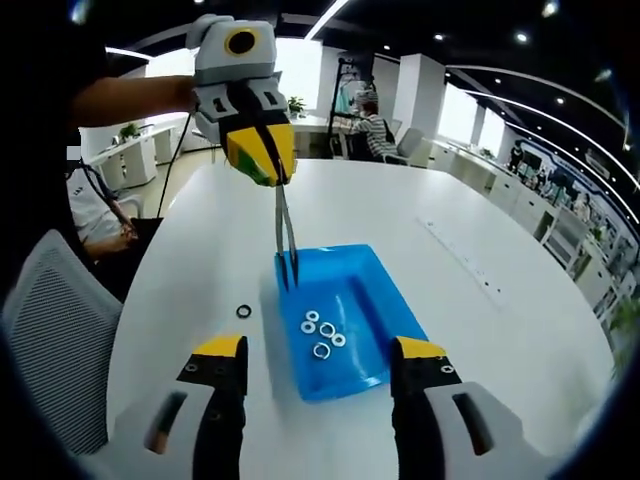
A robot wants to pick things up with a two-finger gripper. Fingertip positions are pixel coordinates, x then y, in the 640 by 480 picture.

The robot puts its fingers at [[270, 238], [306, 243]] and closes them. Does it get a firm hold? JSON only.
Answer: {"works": true}

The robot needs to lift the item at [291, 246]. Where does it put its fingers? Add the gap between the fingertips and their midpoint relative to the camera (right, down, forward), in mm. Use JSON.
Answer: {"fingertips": [[265, 242], [301, 237]], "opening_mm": 30, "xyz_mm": [-30, -4, 167]}

